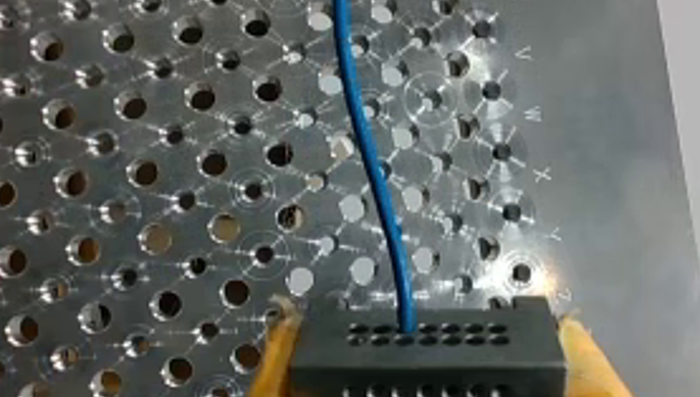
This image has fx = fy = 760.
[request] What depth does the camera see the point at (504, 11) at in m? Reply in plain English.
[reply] From where the picture was taken, the point at (504, 11) is about 0.247m away.
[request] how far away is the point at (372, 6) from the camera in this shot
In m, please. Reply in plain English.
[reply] The estimated depth of the point at (372, 6) from the camera is 0.245m.
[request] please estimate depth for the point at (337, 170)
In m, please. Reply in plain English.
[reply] From the viewpoint of this photo, the point at (337, 170) is 0.238m away.
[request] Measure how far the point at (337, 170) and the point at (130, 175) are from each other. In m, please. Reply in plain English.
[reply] As the crow flies, the point at (337, 170) to the point at (130, 175) is 0.061m.
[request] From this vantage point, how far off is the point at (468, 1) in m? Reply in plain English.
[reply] Judging by eye, the point at (468, 1) is 0.246m from the camera.
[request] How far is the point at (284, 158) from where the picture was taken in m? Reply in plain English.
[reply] In camera coordinates, the point at (284, 158) has a depth of 0.240m.
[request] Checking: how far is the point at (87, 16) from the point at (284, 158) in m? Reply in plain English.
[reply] The real-world distance between the point at (87, 16) and the point at (284, 158) is approximately 0.071m.
